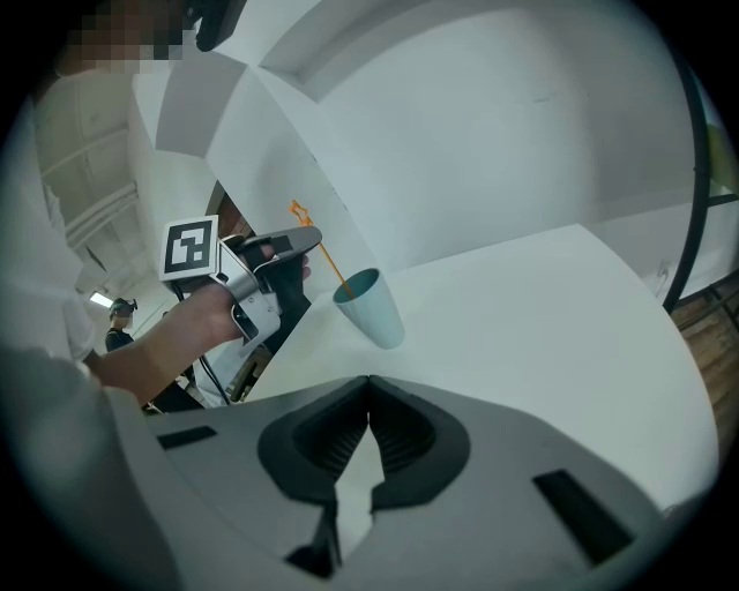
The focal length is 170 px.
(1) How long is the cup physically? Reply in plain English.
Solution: At full length, the cup measures close to 127 mm.
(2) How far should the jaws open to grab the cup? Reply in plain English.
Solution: A gripper closing on the cup needs an opening of about 68 mm.
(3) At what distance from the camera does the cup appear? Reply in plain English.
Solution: The z-distance from the camera to the cup is 233 mm.
